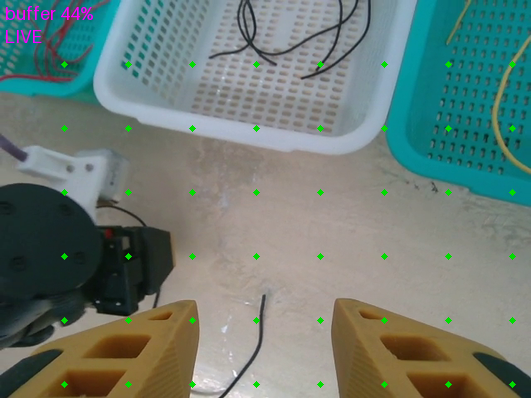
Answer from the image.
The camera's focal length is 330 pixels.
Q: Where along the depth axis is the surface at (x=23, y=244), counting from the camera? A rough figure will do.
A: About 147mm.
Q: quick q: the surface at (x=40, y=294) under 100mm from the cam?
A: No.
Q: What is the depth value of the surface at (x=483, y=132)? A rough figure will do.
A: About 316mm.
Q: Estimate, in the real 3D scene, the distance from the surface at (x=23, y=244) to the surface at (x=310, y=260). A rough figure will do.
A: About 244mm.
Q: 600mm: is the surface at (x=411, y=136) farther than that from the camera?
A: No.
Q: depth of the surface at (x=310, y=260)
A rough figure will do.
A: About 330mm.
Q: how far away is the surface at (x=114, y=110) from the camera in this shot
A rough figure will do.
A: About 294mm.
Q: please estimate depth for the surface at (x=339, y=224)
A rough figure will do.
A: About 331mm.
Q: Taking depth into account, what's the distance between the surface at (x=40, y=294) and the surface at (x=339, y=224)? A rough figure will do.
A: About 257mm.
